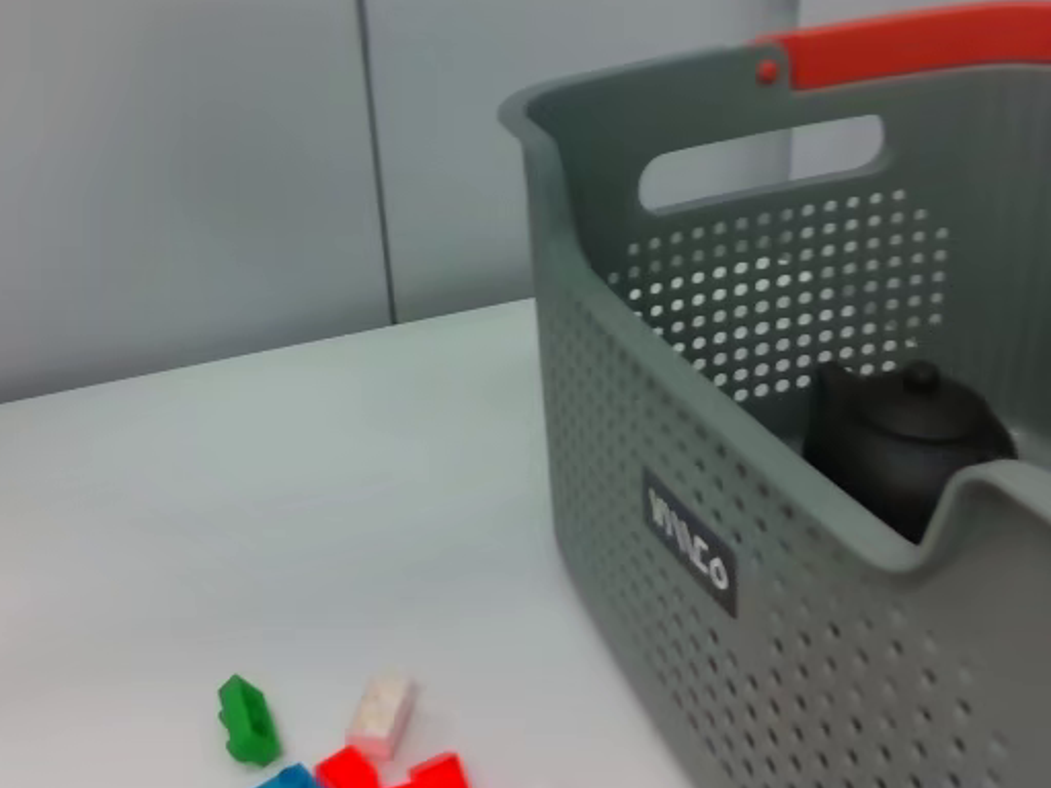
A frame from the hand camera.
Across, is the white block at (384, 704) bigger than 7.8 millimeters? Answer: Yes
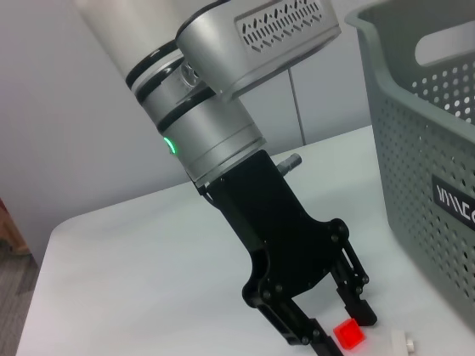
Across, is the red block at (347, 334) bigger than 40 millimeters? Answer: No
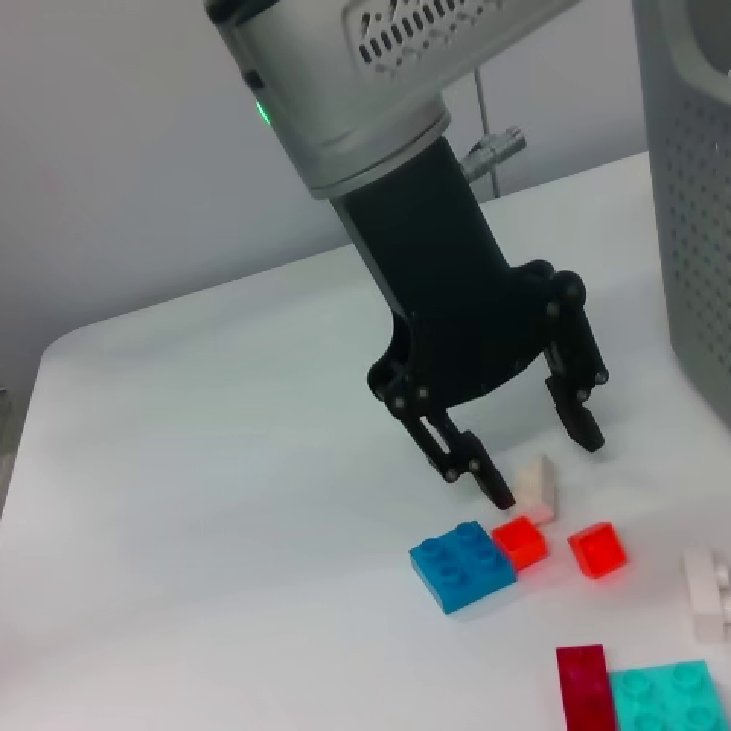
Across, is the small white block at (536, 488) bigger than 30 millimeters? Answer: No
